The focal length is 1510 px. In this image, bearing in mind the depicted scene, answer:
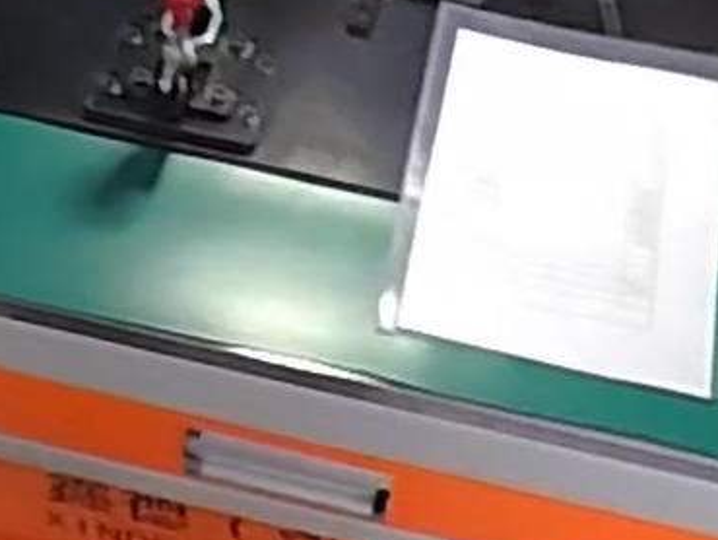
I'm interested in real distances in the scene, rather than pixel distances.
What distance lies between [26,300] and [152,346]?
0.063 m

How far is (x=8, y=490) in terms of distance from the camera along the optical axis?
110.7 centimetres

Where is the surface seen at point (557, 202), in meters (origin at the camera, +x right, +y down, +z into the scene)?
(0.100, -0.034, 0.763)

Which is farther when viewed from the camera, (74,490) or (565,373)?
(74,490)

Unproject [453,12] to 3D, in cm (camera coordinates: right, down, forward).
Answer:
(5.2, -14.2, 83.3)

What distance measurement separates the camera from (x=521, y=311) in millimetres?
727

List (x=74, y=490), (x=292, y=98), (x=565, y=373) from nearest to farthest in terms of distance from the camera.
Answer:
(x=565, y=373), (x=292, y=98), (x=74, y=490)

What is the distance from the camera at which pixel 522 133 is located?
0.790 metres

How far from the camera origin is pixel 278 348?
70.4 cm

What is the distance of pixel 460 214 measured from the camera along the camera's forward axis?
75.4cm

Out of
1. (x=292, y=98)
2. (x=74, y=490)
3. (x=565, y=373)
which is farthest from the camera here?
(x=74, y=490)

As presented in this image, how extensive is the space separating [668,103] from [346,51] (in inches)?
6.90

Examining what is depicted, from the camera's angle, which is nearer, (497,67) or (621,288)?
(621,288)

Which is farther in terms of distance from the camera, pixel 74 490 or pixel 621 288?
pixel 74 490

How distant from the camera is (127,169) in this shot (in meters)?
0.749

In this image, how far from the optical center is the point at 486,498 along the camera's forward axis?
74.8 centimetres

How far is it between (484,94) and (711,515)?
245mm

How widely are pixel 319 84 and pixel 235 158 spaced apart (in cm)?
6.6

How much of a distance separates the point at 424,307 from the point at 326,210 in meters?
0.073

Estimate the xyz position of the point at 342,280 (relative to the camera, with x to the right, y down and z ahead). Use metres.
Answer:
(-0.008, 0.005, 0.731)

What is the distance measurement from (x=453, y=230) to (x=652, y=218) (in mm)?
102

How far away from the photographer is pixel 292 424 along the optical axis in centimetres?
72.9

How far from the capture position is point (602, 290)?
73.8 centimetres
